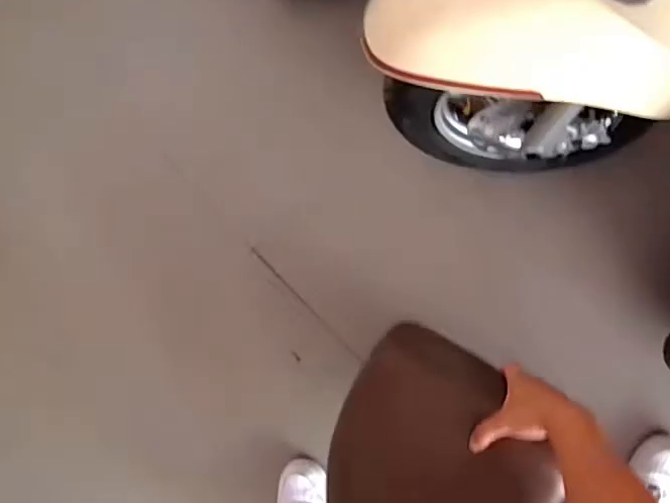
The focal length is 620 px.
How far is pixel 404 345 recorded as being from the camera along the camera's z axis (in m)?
0.746

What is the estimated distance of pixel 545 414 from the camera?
0.604 metres

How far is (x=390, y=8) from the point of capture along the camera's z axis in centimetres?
63.4

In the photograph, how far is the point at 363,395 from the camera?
0.775 metres

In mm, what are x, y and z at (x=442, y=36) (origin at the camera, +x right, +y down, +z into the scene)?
(110, -223, 612)

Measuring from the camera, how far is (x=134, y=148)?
118.8cm

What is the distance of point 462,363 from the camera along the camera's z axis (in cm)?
72.8

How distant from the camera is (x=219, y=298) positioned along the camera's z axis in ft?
3.792

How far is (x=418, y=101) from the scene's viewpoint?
0.804 m

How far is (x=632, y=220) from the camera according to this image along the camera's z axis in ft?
3.067
